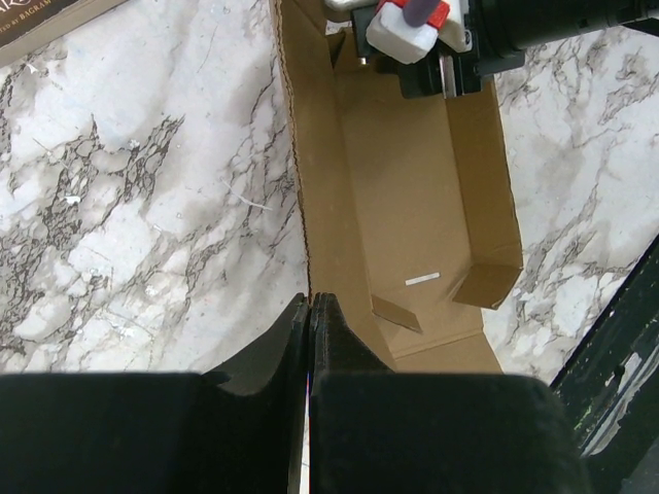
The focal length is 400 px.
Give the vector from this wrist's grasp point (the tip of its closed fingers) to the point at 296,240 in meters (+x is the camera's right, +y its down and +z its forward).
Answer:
(-0.021, -0.027, 0.154)

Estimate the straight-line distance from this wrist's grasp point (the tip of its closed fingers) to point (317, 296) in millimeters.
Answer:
12

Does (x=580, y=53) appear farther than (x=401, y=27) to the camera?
Yes

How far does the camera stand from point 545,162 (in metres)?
0.337

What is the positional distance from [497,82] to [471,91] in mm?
166

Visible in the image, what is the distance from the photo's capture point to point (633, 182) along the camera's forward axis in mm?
356

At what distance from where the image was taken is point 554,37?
0.594 ft

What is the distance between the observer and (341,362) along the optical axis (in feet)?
0.272

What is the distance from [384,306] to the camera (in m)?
0.312

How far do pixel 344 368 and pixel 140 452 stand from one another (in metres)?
0.053

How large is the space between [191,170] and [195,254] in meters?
0.060

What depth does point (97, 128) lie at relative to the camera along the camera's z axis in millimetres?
269

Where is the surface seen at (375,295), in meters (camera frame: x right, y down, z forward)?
(0.032, 0.034, 0.313)

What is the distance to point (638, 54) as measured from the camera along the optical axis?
34.5 centimetres

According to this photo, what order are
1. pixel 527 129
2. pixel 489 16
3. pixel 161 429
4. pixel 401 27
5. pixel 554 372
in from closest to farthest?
pixel 161 429 < pixel 401 27 < pixel 489 16 < pixel 527 129 < pixel 554 372

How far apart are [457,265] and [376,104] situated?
140 millimetres

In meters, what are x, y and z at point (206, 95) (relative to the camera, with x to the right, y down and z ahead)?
(-0.089, -0.110, 0.281)

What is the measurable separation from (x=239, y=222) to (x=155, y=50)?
5.06 inches

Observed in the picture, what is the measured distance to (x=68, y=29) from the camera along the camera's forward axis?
0.258m

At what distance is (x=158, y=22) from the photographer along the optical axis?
270 mm

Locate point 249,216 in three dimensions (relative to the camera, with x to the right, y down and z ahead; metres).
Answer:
(-0.061, -0.026, 0.294)

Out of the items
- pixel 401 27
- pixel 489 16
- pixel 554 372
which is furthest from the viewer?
pixel 554 372

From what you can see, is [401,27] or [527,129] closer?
[401,27]

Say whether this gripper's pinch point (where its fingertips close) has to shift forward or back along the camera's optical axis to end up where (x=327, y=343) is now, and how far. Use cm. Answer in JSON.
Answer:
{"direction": "back", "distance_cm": 5.5}

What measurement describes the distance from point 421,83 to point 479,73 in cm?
2.6

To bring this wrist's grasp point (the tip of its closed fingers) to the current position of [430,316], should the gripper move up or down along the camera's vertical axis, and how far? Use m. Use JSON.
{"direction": "down", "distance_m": 0.033}

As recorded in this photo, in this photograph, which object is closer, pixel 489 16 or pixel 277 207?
pixel 489 16
